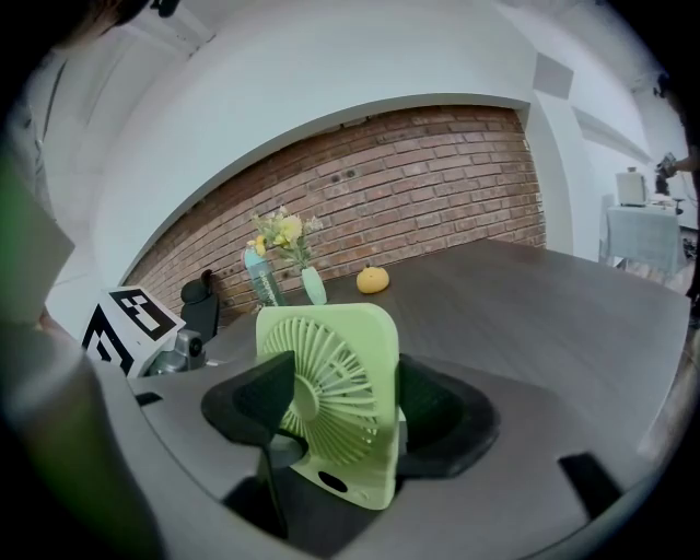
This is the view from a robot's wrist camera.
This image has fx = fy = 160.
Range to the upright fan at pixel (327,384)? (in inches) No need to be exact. 3
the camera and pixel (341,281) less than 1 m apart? Yes
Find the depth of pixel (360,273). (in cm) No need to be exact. 51
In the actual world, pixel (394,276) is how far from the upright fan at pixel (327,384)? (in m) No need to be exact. 0.53
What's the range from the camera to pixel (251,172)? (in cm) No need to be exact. 68
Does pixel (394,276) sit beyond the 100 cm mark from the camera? No
